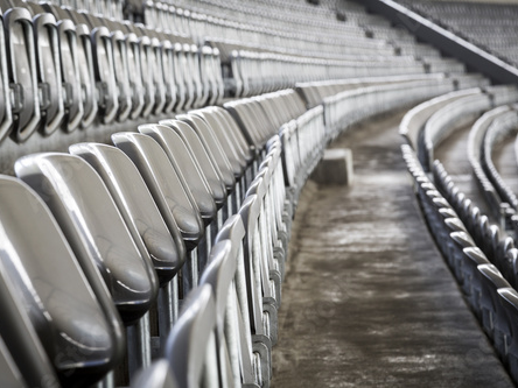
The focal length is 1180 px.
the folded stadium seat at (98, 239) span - 0.48 meters
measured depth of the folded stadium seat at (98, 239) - 2.46 meters
